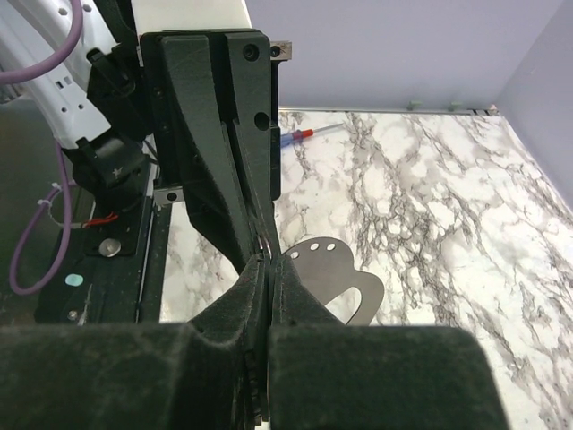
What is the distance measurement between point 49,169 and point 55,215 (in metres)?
0.100

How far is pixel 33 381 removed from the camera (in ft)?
0.098

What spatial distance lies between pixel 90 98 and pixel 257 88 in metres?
0.205

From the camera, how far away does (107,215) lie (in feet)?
1.738

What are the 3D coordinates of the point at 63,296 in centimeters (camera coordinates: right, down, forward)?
(-30.0, 10.4, 46.0)

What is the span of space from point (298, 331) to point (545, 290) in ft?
2.133

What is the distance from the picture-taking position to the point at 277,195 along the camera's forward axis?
22.9 cm

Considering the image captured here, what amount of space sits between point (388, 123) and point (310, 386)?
2.506ft

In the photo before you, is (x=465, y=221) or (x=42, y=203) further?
(x=465, y=221)

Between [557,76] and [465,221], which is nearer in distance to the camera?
[465,221]

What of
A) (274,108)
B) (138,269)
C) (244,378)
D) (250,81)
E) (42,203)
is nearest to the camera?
(244,378)

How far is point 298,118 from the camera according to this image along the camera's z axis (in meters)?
0.715

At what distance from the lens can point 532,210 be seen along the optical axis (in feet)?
2.074

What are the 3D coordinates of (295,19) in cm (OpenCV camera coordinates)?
(1.2, -36.1, 63.5)

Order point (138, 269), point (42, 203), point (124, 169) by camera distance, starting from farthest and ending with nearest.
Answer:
point (42, 203)
point (138, 269)
point (124, 169)

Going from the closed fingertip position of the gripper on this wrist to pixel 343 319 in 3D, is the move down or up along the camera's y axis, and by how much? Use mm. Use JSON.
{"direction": "down", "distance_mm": 120}

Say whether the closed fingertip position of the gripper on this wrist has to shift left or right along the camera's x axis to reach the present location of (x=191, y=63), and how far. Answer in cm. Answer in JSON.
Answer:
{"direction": "left", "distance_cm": 3.9}

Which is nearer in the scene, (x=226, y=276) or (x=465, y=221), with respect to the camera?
(x=226, y=276)

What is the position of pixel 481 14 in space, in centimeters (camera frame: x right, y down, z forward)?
(36.6, -38.7, 66.1)

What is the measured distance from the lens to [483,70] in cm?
76.2

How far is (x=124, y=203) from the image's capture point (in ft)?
1.719

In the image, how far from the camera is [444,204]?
0.619m

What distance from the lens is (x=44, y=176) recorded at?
56.9cm

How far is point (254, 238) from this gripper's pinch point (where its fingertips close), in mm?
18

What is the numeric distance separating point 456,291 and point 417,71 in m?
0.483

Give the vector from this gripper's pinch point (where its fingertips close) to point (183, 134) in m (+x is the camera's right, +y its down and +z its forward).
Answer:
(-0.049, -0.063, 0.034)

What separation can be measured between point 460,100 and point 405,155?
0.278 meters
